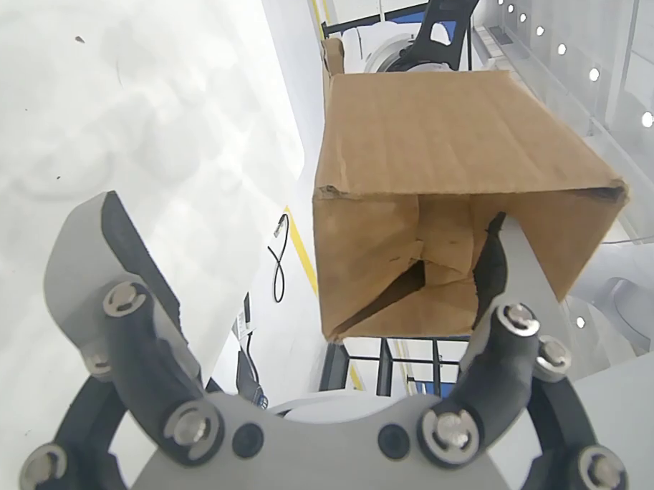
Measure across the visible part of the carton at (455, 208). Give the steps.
True size ~ 8.6 cm
Edge pixels: (313, 193), (610, 226)
Apparent size = sqrt((610 - 313)**2 + (226 - 193)**2) = 299 px
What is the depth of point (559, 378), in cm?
7.1
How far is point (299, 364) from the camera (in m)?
1.986
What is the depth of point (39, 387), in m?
0.206
